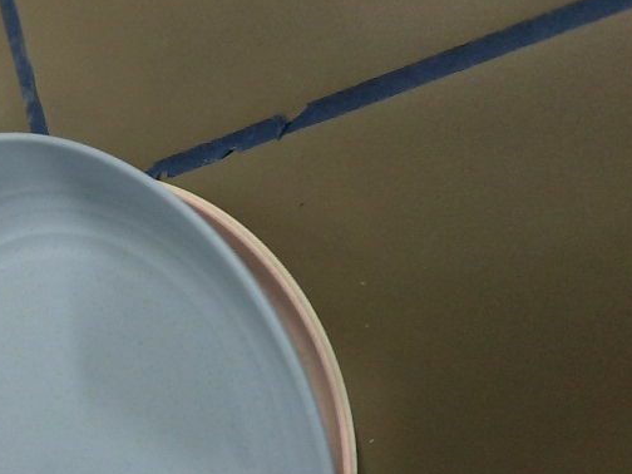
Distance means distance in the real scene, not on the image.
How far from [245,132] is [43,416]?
0.143 metres

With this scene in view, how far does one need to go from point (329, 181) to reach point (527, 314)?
0.096 meters

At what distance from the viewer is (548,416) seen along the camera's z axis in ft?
0.750

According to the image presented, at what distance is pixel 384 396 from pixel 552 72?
0.146 meters

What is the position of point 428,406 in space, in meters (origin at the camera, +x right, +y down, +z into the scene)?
(0.045, 0.069, 0.240)

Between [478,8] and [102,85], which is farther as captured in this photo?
[102,85]

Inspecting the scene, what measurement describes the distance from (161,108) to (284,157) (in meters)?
0.068

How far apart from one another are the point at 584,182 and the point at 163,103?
0.612ft

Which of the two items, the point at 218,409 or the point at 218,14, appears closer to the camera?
the point at 218,409

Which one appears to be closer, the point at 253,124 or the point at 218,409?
the point at 218,409

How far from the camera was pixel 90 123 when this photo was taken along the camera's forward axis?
0.284 metres

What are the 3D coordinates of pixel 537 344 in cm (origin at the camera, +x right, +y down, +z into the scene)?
(8.5, 4.1, 23.0)

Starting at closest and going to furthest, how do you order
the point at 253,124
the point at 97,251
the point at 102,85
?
the point at 97,251 < the point at 253,124 < the point at 102,85

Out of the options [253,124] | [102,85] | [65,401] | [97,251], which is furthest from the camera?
[102,85]

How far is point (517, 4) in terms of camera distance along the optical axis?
23.1cm

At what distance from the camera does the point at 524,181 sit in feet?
0.757

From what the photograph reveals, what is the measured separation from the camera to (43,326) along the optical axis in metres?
0.211

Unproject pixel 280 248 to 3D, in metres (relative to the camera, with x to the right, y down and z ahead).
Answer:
(-0.016, 0.005, 0.256)

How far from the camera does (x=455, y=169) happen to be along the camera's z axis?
238mm

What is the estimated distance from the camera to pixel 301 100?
0.838ft

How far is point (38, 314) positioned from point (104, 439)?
0.053 metres

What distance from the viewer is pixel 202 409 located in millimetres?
213

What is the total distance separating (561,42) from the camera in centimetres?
22.7
